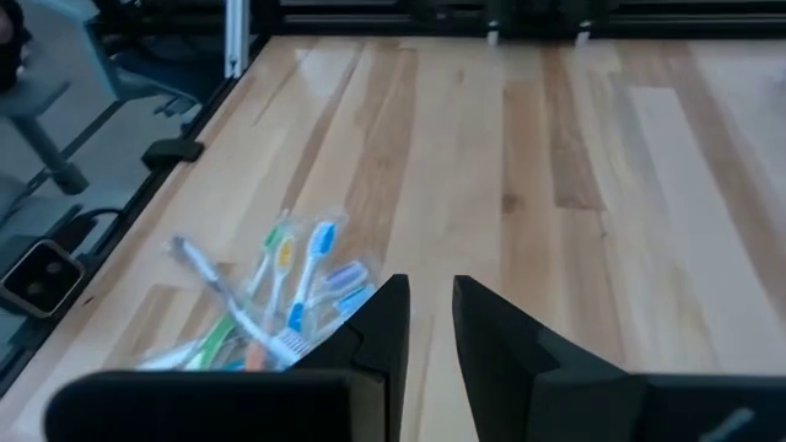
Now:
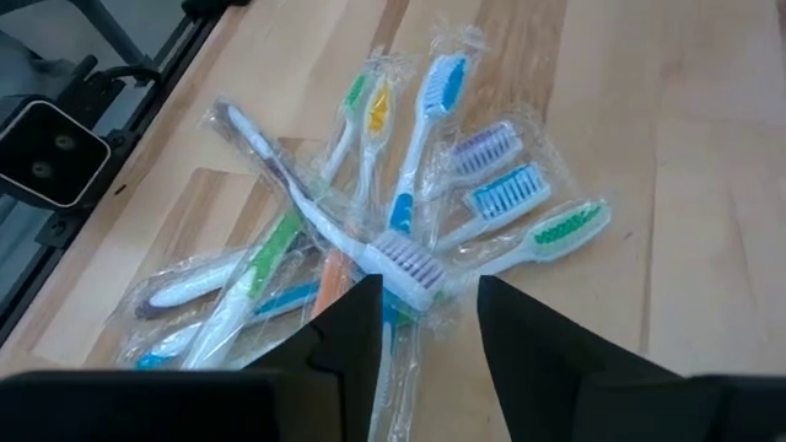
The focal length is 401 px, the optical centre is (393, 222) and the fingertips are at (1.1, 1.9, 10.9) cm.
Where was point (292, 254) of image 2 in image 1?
[228, 342]
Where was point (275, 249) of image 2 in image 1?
[216, 339]
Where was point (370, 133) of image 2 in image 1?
[279, 266]
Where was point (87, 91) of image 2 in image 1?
[71, 230]
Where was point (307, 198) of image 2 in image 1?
[239, 307]
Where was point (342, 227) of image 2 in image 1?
[259, 326]
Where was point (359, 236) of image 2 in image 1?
[269, 331]
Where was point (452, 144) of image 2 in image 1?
[326, 273]
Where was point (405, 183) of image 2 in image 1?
[299, 297]
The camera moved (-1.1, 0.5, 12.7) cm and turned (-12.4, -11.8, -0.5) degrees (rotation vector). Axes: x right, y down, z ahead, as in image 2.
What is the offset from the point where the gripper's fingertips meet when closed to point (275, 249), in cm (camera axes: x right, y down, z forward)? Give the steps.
Same point in image 1: (216, 339)
Lens distortion: small
Without the rotation = (216, 339) rotated by (12.4, 11.8, 0.5) degrees = (312, 243)
Disparity in x = 312 − 275 = 37 px
Pixels from centre = 312 − 393 = -81 px
Depth = (focal length × move right − pixels from centre × move ahead) ÷ disparity = (401 × (-1.1) − (-81) × 12.7) ÷ 37 = (-441.1 − (-1028.7)) ÷ 37 = 587.6 ÷ 37 = 15.9 cm
Right of the camera = (x − centre x) × depth ÷ focal length = (275 − 393) × 15.9 ÷ 401 = -4.7 cm
Down from the camera = (y − centre y) × depth ÷ focal length = (249 − 222) × 15.9 ÷ 401 = 1.1 cm
Offset = (right, down, depth) − fingertips = (-4.7, 1.1, 15.9) − (1.1, 1.9, 10.9) = (-5.8, -0.8, 5.0) cm
Between the fingers? no
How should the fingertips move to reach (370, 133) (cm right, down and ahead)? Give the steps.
Same point in image 1: (279, 266)
Lens distortion: small
Without the rotation = (279, 266) rotated by (12.4, 11.8, 0.5) degrees = (365, 178)
Disparity in y = 178 − 133 = 45 px
Pixels from centre = 178 − 222 = -44 px
Depth = (focal length × move down − pixels from centre × move ahead) ÷ disparity = (401 × 0.5 − (-44) × 12.7) ÷ 45 = (200.5 − (-558.8)) ÷ 45 = 759.3 ÷ 45 = 16.9 cm
Right of the camera = (x − centre x) × depth ÷ focal length = (370 − 393) × 16.9 ÷ 401 = -1.0 cm
Down from the camera = (y − centre y) × depth ÷ focal length = (133 − 222) × 16.9 ÷ 401 = -3.8 cm
Offset = (right, down, depth) − fingertips = (-1.0, -3.8, 16.9) − (1.1, 1.9, 10.9) = (-2.1, -5.7, 6.0) cm
Between the fingers? no
